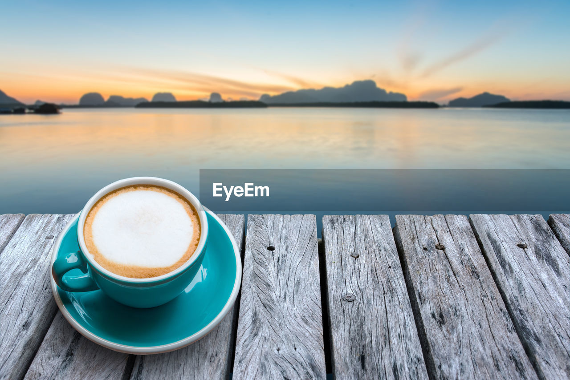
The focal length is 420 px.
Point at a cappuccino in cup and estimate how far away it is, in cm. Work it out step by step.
Location: (141, 231)
Edges: (83, 233), (199, 228)
Size in pixels = √((199 − 83)² + (233 − 228)²) = 116 px
Actual size ≈ 8.9 cm
Distance = focal length × actual size / size in pixels = 420 × 8.9 / 116 = 32.2 cm
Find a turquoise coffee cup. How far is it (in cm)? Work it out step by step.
Location: (123, 284)
Edges: (56, 282), (207, 235)
Size in pixels = √((207 − 56)² + (282 − 235)²) = 158 px
Actual size ≈ 11.9 cm
Distance = focal length × actual size / size in pixels = 420 × 11.9 / 158 = 31.6 cm
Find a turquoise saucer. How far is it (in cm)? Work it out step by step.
Location: (164, 317)
Edges: (67, 319), (239, 285)
Size in pixels = √((239 − 67)² + (319 − 285)²) = 175 px
Actual size ≈ 14.0 cm
Distance = focal length × actual size / size in pixels = 420 × 14.0 / 175 = 33.6 cm
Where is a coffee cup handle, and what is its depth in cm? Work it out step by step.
Location: (72, 280)
Edges: (56, 259), (93, 290)
Size in pixels = √((93 − 56)² + (290 − 259)²) = 48 px
Actual size ≈ 3.7 cm
Distance = focal length × actual size / size in pixels = 420 × 3.7 / 48 = 32.4 cm
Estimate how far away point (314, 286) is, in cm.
41.3
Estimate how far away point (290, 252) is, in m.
0.46
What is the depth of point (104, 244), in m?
0.31
